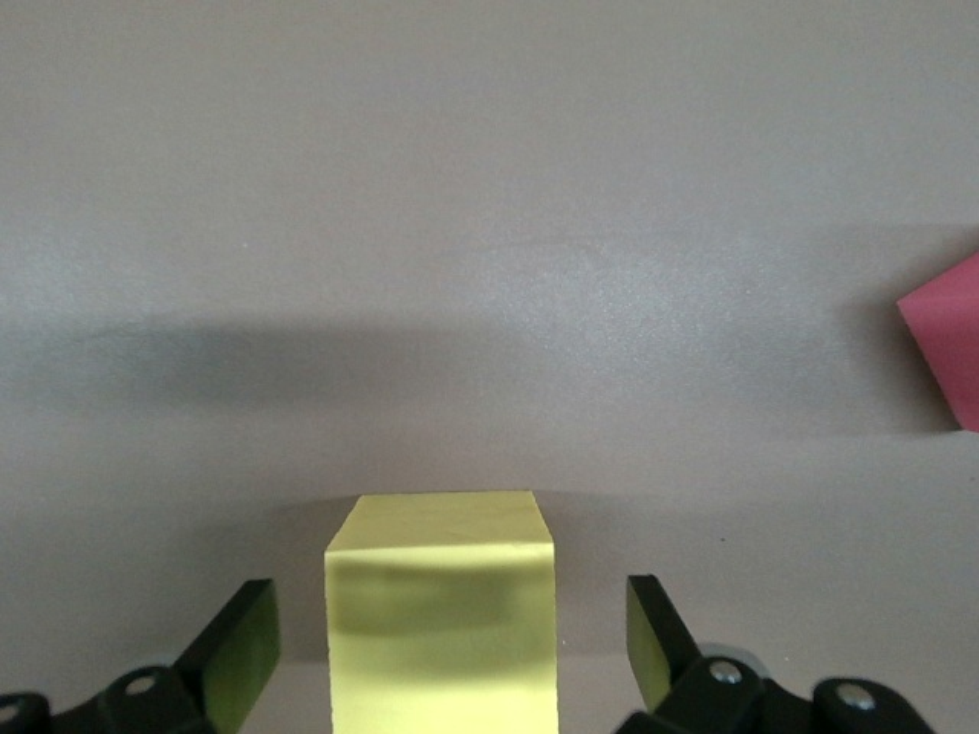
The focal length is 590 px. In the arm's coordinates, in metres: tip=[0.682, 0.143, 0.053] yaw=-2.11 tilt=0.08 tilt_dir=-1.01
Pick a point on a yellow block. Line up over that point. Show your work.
Yellow block: pixel (441, 607)
Where the gripper would land: (454, 584)
Error right in the image ≈ -0.003 m
Error up in the image ≈ -0.001 m
Image right, in the arm's axes = (cos(yaw), sin(yaw)) = (cos(-2.11), sin(-2.11)) = (-0.513, -0.858)
Image up, in the arm's axes = (-sin(yaw), cos(yaw)) = (0.858, -0.513)
Move = error right × image right + error up × image up = -0.003 × (-0.513, -0.858) + (-0.001) × (0.858, -0.513) = (0.001, 0.003) m
Target = tip + move = (0.682, 0.143) + (0.001, 0.003) = (0.683, 0.146) m
Length of the move = √(0.001² + 0.003²) = 0.003 m
Lined up to begin with (within 0.02 m)? 0.003 < 0.02, so yes
